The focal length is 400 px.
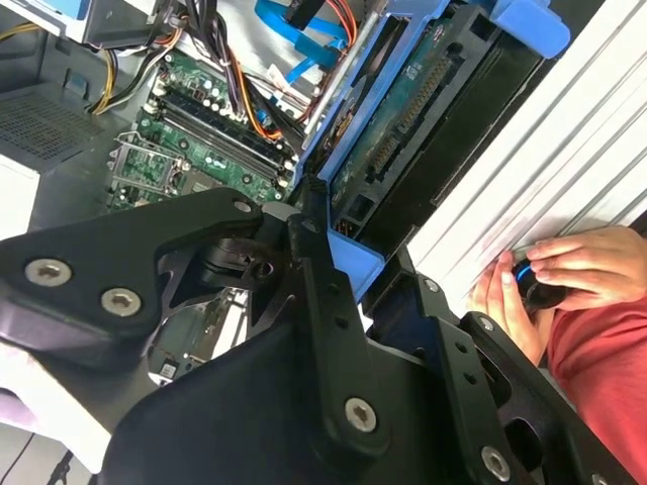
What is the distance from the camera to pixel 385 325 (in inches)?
4.93

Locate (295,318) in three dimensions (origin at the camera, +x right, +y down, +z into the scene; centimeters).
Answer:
(-0.5, 1.6, 8.4)

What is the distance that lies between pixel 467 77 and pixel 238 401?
0.09m

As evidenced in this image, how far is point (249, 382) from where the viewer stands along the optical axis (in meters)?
0.07

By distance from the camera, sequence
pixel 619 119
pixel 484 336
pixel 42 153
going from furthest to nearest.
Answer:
pixel 619 119, pixel 42 153, pixel 484 336

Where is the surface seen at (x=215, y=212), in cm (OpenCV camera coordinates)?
(-2.6, -0.7, 10.1)

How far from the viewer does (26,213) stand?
1.026ft

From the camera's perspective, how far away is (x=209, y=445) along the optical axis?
0.185ft

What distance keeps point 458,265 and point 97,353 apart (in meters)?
0.49

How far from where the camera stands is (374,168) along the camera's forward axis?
0.390ft

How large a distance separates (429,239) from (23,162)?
406 millimetres

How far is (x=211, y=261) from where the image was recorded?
10.3 centimetres

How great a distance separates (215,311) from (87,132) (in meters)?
0.24

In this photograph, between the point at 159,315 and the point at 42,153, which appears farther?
the point at 42,153

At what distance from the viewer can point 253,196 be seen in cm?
45.1

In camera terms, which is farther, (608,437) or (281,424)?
(608,437)

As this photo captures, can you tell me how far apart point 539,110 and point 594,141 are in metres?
0.07

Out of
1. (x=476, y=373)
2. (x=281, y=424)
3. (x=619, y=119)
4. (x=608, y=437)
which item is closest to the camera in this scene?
(x=281, y=424)

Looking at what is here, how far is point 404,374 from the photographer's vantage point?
0.09 meters

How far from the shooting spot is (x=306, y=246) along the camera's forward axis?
4.06 inches

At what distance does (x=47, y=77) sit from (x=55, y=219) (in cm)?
15.9

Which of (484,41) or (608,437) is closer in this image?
(484,41)

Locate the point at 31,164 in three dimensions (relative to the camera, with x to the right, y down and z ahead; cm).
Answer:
(-21.8, -5.7, 29.8)
